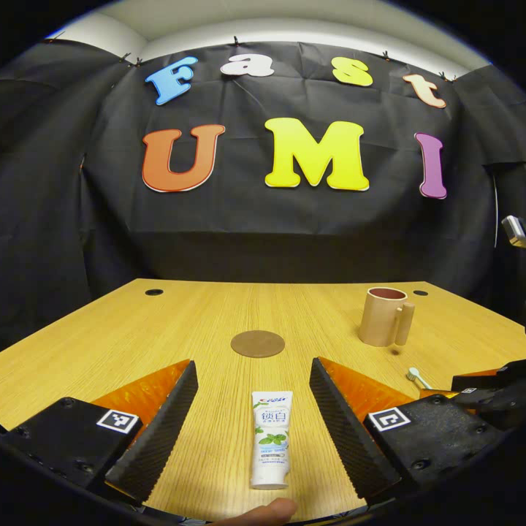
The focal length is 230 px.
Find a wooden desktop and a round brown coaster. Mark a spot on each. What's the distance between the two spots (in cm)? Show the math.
Wooden desktop: at (158, 329), depth ≈ 39.6 cm
Round brown coaster: at (258, 344), depth ≈ 37.2 cm
Offset in the image plane ≈ 18.8 cm
Depth offset = 39.6 - 37.2 = 2.4 cm
Total distance = √(offset in the image plane² + depth offset²) = √(18.8² + 2.4²) = 19.0 cm
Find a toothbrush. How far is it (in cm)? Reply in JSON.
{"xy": [415, 375], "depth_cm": 23.7}
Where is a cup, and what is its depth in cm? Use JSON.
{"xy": [383, 316], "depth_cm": 32.7}
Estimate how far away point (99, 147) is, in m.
0.549
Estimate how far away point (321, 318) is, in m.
0.476
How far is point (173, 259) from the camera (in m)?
0.708
